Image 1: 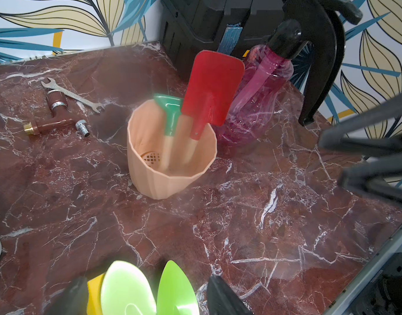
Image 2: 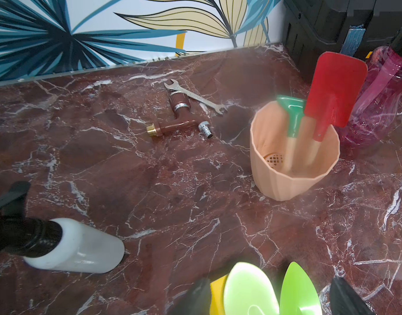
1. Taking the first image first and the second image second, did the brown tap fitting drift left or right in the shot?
Right.
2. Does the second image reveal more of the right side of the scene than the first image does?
No.
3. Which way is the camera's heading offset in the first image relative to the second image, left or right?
Right.
